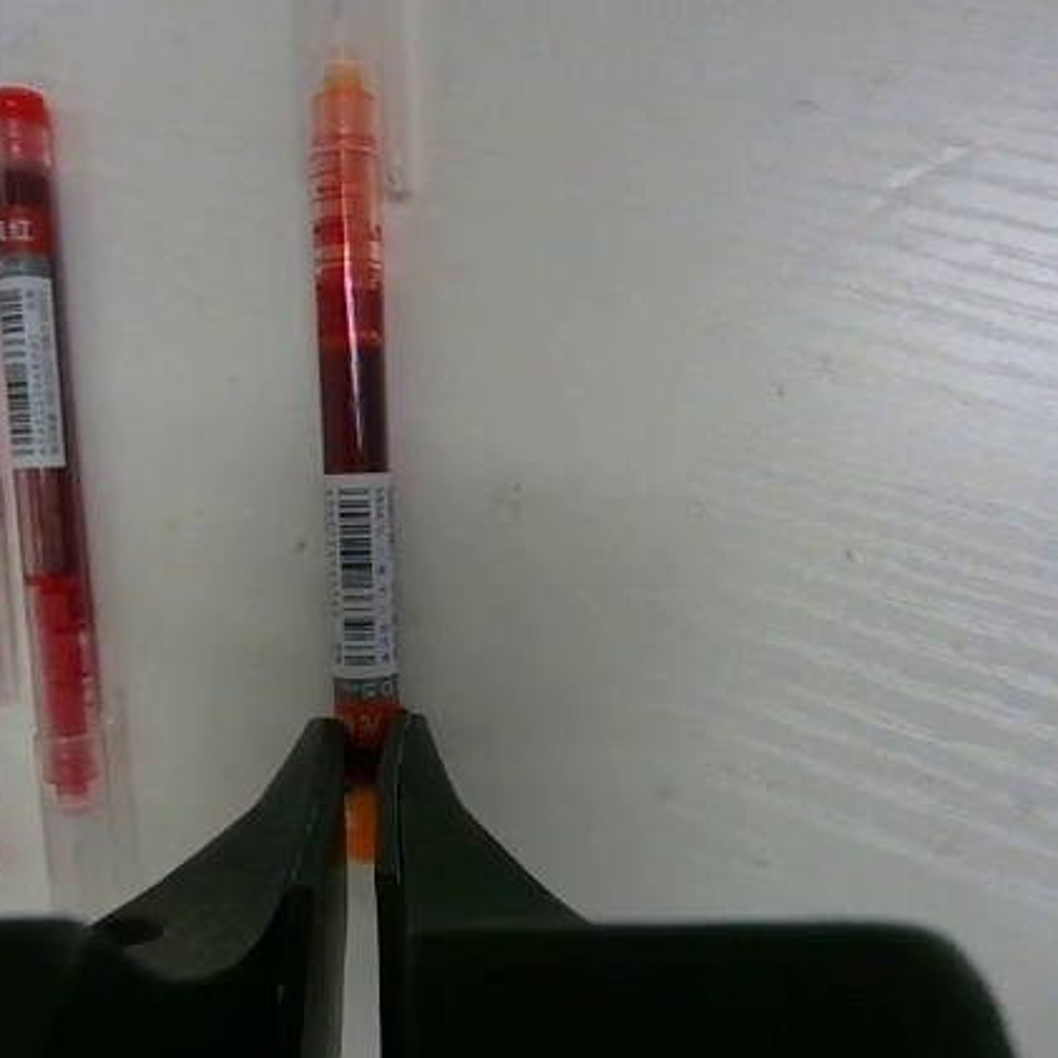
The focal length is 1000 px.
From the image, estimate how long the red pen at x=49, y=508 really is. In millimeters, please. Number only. 131
